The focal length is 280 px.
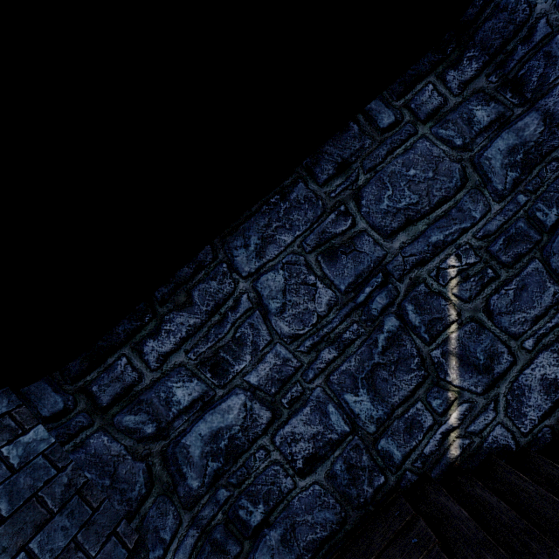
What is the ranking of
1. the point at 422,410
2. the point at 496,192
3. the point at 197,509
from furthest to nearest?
1. the point at 496,192
2. the point at 422,410
3. the point at 197,509

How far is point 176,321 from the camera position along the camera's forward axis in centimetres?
296

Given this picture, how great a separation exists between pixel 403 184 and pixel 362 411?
257cm

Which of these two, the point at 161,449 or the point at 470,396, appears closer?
the point at 161,449

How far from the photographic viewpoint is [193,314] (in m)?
2.98

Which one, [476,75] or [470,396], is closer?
[470,396]

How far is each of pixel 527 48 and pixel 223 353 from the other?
4656 millimetres

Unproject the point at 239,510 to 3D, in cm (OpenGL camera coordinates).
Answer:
(-41, -236, -285)

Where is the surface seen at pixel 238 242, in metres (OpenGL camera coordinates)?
(-0.45, 0.41, -3.06)

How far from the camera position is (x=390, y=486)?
295 centimetres

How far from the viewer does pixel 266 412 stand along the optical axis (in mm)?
2939

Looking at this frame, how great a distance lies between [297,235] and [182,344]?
5.60 feet

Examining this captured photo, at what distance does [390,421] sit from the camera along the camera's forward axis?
3000mm

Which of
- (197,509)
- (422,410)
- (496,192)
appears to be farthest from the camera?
(496,192)

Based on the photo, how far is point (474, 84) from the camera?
3.35 meters

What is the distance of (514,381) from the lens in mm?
3105

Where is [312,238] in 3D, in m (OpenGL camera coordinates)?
(0.36, 0.45, -3.11)

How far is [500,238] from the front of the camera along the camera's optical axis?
10.6 feet

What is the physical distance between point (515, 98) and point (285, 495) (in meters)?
5.15

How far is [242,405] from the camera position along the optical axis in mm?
2932

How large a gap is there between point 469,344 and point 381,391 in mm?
1130

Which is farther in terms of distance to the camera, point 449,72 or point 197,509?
point 449,72

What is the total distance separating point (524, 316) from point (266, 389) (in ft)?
9.89
